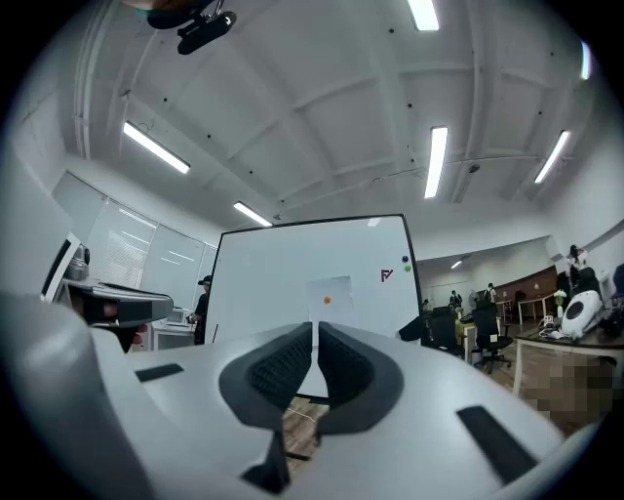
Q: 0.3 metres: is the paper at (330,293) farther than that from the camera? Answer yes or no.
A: Yes.
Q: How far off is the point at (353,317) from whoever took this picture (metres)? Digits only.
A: 0.62
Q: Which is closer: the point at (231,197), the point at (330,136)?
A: point at (330,136)
